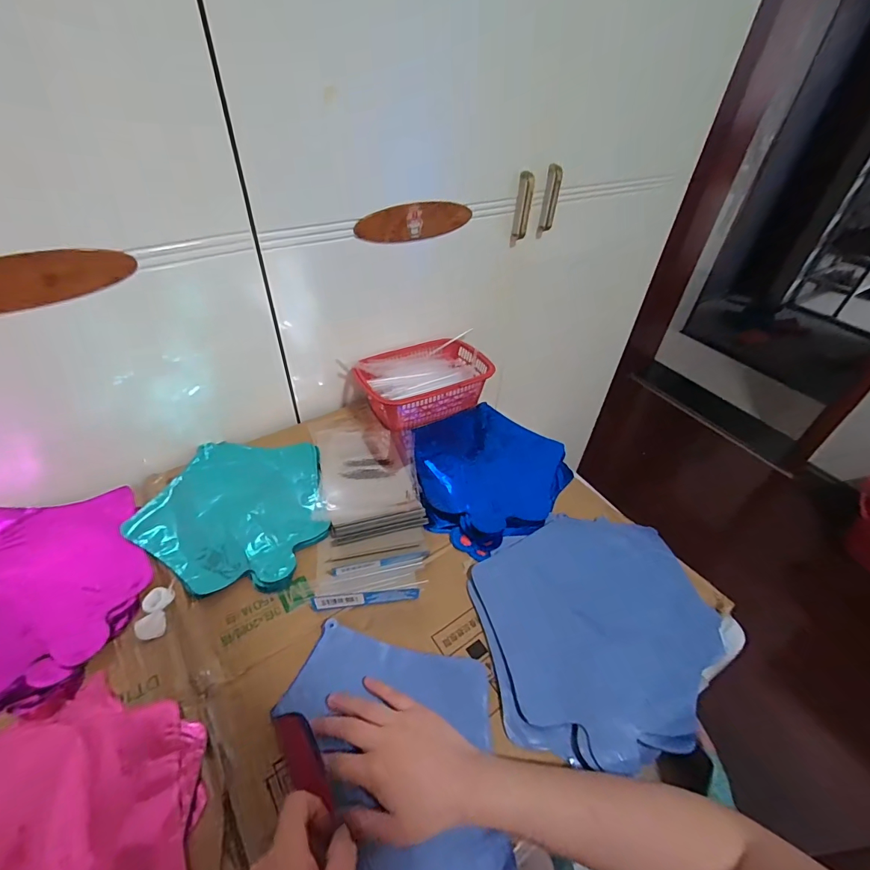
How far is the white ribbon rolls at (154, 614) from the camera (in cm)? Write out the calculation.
Opposite edges: (160, 586), (146, 641)
True size ≈ 6.0 cm
Size in pixels = √((160 − 146)² + (641 − 586)²) = 57 px
Focal length ≈ 420 px
Depth = focal length × true size ÷ size in pixels = 420 × 6.0 ÷ 57 = 44.2 cm
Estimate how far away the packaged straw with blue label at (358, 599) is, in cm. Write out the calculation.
Opposite edges: (311, 605), (419, 594)
True size ≈ 11.5 cm
Size in pixels = √((419 − 311)² + (605 − 594)²) = 109 px
Depth = focal length × true size ÷ size in pixels = 420 × 11.5 ÷ 109 = 44.3 cm
